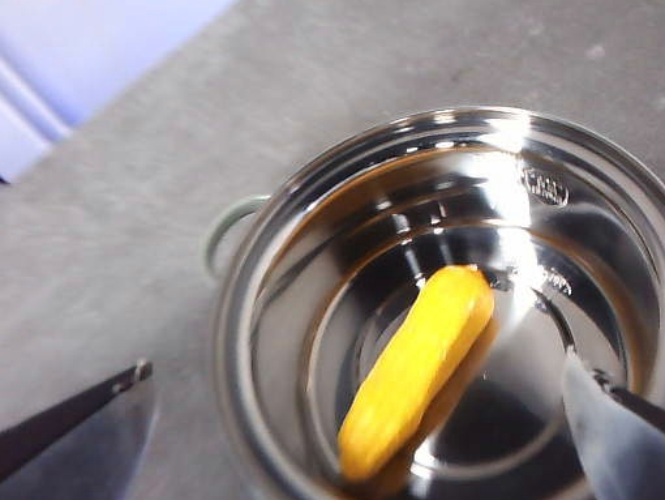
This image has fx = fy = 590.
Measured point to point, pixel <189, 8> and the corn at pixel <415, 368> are 121.0 cm apart.
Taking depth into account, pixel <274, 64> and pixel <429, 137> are 35.0 cm apart.
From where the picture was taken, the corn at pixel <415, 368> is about 31.0 cm away.
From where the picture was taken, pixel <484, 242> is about 35.0 cm away.
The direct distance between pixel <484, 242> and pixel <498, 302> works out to 3.9 cm.
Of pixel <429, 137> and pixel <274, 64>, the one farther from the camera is pixel <274, 64>.
